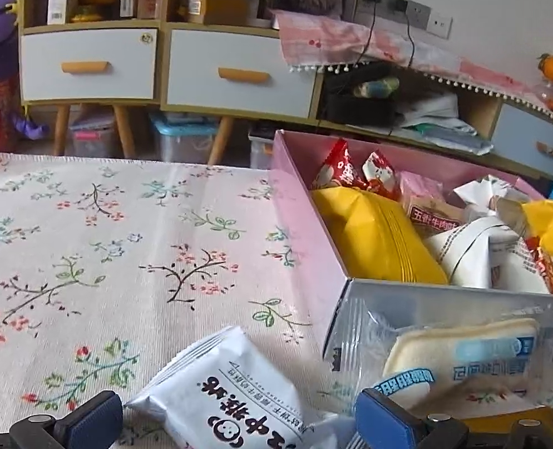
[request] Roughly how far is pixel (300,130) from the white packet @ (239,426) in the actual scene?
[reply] 1.038 metres.
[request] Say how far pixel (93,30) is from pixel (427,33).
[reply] 1.005 metres.
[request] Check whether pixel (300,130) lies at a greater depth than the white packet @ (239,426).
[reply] Yep.
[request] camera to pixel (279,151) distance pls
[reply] 0.305 metres.
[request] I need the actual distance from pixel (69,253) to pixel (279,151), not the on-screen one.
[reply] 0.163 metres.
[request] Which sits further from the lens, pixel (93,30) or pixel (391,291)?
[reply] Pixel (93,30).
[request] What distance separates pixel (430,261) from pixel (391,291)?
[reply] 0.049 metres.
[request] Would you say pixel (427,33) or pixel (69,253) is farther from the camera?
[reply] Pixel (427,33).
